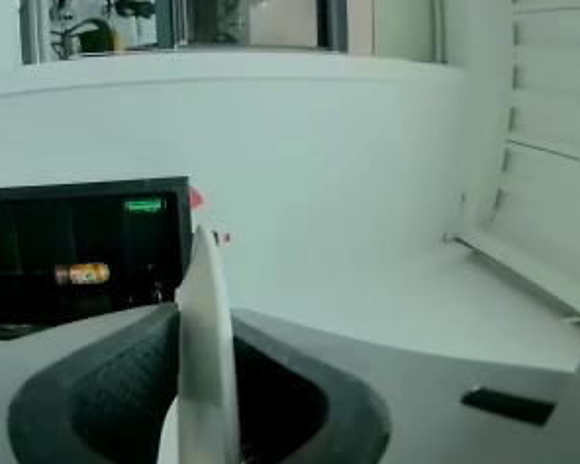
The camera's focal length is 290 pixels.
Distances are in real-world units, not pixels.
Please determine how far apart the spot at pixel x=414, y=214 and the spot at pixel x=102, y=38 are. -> About 1.831 meters, straight-line.
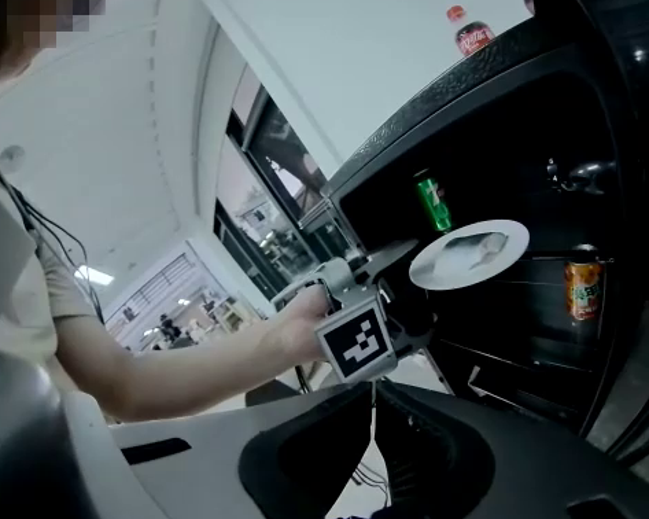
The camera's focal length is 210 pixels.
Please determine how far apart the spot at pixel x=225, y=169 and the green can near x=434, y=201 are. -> About 2.274 meters, straight-line.
